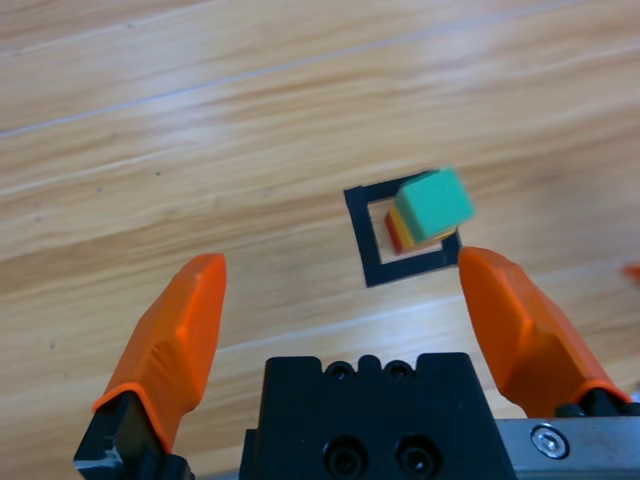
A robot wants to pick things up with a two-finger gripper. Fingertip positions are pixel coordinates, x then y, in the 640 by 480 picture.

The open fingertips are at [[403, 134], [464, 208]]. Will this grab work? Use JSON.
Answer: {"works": false, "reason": "finger_hits_object"}

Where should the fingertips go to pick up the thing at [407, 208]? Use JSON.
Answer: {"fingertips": [[397, 174], [454, 255]]}

